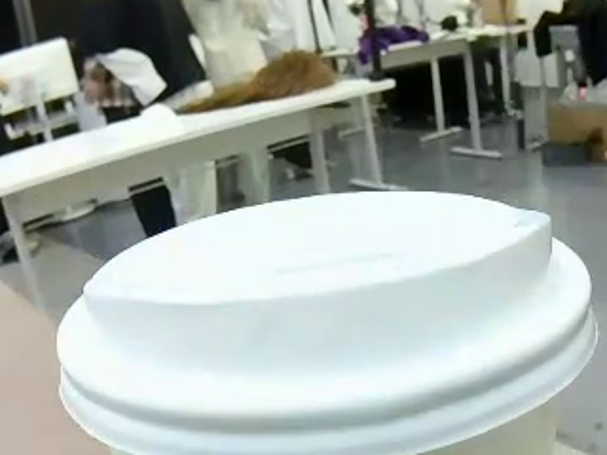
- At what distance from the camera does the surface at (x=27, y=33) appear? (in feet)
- 20.0 feet
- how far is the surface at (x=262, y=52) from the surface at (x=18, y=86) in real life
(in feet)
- 6.3 feet
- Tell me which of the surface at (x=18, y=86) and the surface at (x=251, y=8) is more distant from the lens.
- The surface at (x=18, y=86)
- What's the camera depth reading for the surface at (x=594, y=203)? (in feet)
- 11.1 feet
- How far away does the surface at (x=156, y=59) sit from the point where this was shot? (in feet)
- 9.2 feet
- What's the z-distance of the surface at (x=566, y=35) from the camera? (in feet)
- 13.1 feet
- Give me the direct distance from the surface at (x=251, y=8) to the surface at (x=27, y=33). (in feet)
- 12.5 feet
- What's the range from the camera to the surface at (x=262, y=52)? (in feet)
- 11.2 feet
